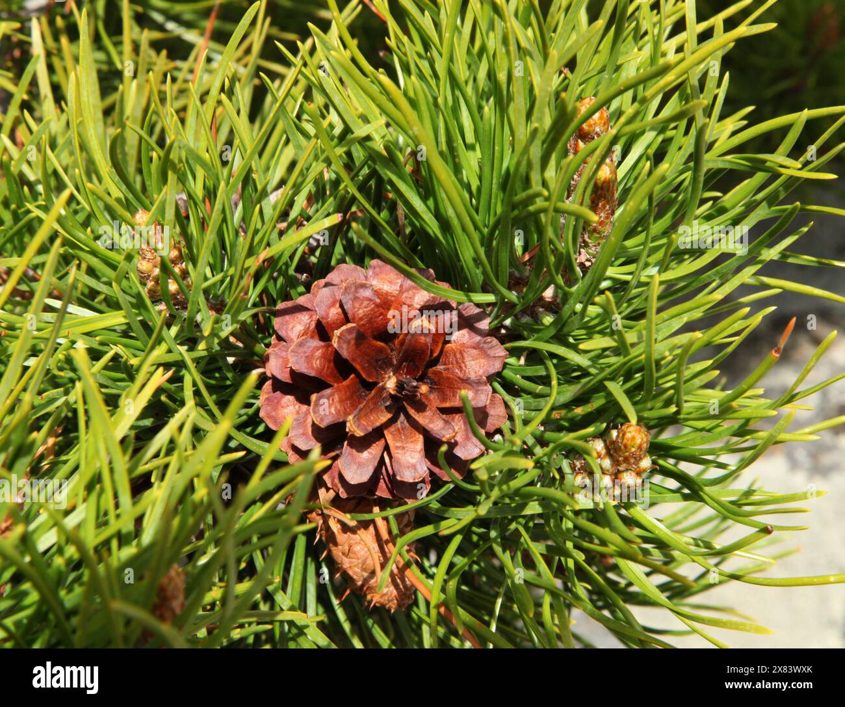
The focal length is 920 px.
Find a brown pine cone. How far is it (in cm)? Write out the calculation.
Pixel: (380, 380)
Opposite edges: (275, 333), (493, 430)
Span in pixels = √((493 − 275)² + (430 − 333)²) = 239 px
Real span ≈ 4.5 cm
Depth = focal length × real span ÷ span in pixels = 920 × 4.5 ÷ 239 = 17.3 cm
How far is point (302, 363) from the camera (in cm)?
17.0
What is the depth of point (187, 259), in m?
0.18
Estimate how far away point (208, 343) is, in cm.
17.7
